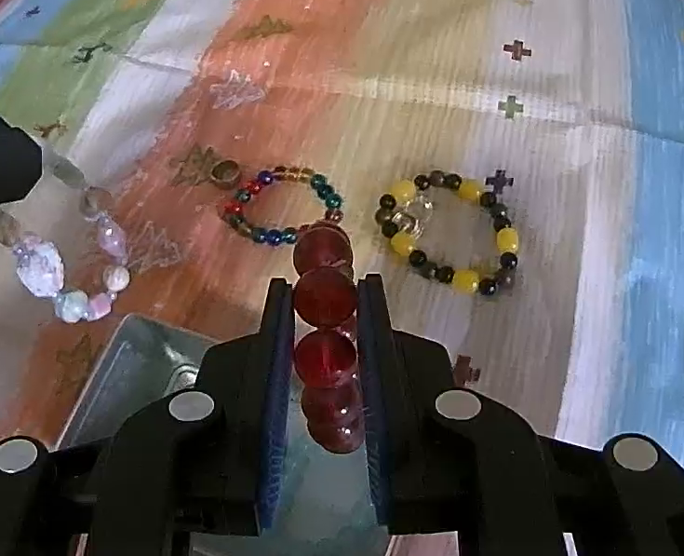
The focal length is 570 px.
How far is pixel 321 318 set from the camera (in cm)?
12.2

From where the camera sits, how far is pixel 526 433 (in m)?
0.078

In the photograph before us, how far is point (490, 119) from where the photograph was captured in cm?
34.1

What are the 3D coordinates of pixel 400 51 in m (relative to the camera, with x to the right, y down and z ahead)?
(0.042, -0.157, 0.377)

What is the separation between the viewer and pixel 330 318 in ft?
0.402

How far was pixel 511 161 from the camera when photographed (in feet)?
1.071

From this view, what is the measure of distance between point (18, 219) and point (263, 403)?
0.089m

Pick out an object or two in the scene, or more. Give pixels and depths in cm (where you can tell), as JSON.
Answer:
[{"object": "tin", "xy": [140, 372], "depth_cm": 26.2}, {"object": "red bead bracelet", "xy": [326, 298]}]

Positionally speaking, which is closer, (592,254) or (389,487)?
(389,487)

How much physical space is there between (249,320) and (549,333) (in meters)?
0.157

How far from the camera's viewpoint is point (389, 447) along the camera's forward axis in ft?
0.262

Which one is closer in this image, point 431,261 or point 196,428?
point 196,428

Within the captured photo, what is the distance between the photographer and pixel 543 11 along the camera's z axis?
380 mm

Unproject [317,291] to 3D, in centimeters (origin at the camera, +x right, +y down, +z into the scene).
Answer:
(-0.5, 0.3, 12.2)

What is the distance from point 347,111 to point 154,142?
0.134 m

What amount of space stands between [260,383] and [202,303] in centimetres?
23.3

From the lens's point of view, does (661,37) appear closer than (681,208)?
No

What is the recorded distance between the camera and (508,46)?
36.6cm
